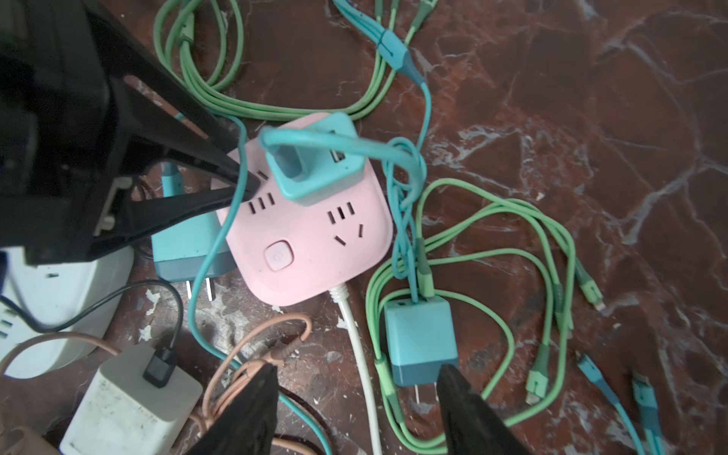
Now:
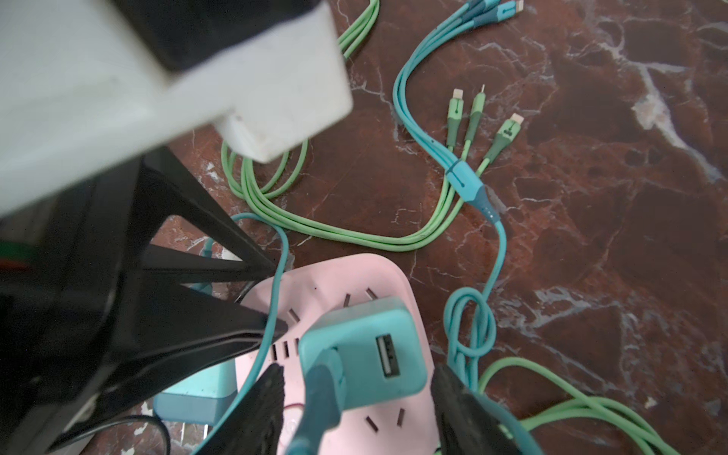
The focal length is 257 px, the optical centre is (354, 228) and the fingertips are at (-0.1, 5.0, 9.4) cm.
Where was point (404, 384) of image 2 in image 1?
[347, 165]
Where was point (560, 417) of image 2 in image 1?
[479, 217]
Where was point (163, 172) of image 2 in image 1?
[104, 18]
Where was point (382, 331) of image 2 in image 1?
[327, 128]
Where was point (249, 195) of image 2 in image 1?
[195, 88]
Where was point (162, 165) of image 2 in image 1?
[101, 12]
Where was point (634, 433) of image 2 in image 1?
[526, 214]
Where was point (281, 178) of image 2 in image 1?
[223, 69]
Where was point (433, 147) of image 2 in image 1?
[361, 21]
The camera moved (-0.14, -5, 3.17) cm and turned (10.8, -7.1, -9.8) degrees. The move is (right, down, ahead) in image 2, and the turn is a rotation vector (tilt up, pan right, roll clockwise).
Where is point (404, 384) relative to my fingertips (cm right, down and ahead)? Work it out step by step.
Match in image 1: (347, 165)
Lens distortion: small, but non-square pixels can throw off triangulation
Depth ≈ 8.1 cm
Right of the camera ≈ 1.6 cm
Down from the camera ≈ 4.6 cm
From the fingertips = (right, down, depth) - fingertips = (1.6, 4.6, 8.1) - (-0.1, 5.0, 9.4) = (1.7, -0.4, -1.3) cm
Is that point where the fingertips would close? yes
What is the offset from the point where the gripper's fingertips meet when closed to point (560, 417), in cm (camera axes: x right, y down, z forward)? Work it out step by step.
Match in image 1: (479, 217)
Lens distortion: small, but non-square pixels can throw off triangulation
Depth ≈ 13.4 cm
Right of the camera ≈ 10.8 cm
Down from the camera ≈ 9.2 cm
From the fingertips = (right, down, depth) - fingertips = (10.8, 9.2, 13.4) - (-0.1, 5.0, 9.4) = (10.9, 4.2, 4.0) cm
Is that point where the fingertips would close? no
